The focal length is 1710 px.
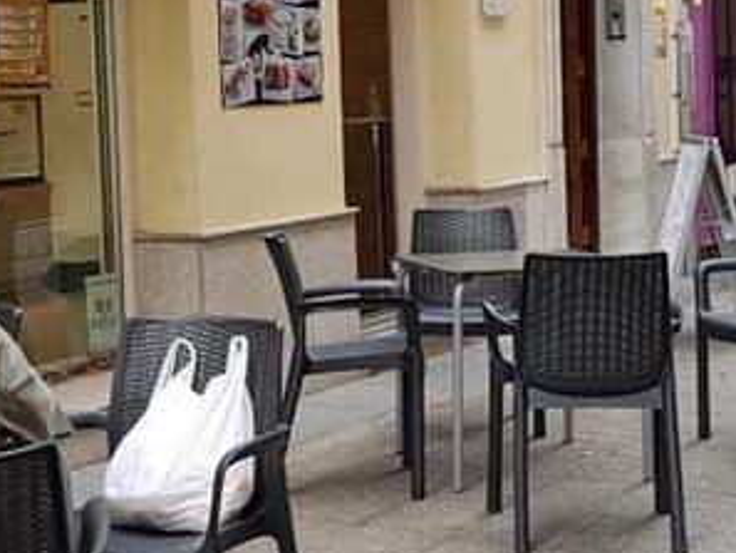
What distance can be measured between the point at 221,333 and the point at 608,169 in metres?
8.65

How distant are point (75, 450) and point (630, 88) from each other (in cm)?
673

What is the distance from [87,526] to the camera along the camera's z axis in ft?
12.0

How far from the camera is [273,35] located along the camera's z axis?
8454mm

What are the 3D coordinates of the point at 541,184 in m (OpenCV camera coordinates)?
(1.12, -0.60, 11.26)

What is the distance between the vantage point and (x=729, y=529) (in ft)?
20.3

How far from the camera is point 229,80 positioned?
26.7 feet

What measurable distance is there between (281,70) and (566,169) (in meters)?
4.41

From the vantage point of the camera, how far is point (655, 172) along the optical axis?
1279 centimetres

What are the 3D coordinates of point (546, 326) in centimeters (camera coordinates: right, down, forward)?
(60, 17, 589)

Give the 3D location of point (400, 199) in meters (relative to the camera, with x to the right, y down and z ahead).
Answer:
(0.19, -0.47, 10.51)

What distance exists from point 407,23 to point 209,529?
6796 mm

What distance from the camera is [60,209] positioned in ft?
26.2

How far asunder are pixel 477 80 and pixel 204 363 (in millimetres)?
6235

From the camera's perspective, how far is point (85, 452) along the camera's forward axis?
7.08m

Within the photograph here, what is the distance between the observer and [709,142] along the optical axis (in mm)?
10796

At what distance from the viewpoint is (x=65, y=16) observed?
26.1 ft

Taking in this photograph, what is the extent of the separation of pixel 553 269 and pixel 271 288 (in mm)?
2808
